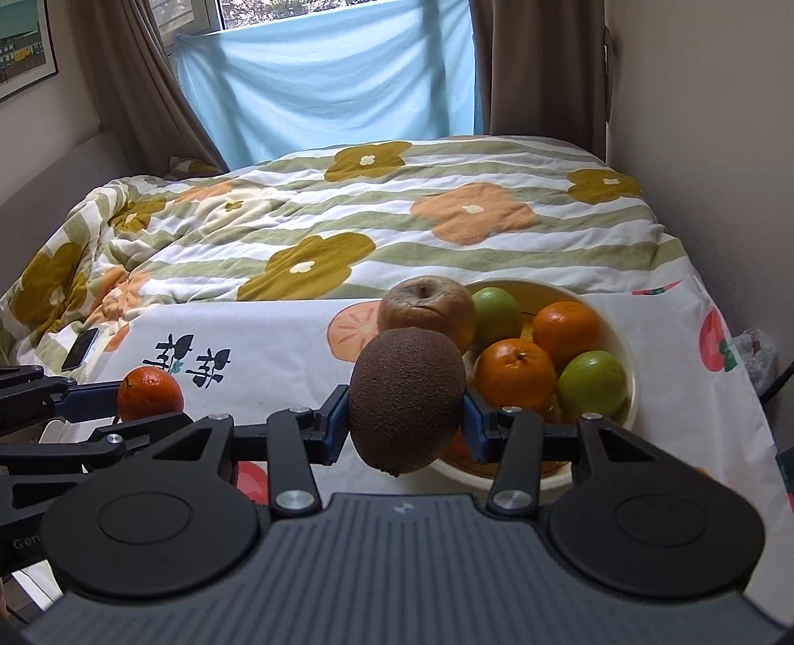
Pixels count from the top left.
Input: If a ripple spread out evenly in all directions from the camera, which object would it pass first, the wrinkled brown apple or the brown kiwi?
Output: the brown kiwi
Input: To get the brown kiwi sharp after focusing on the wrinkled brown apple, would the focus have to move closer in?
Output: yes
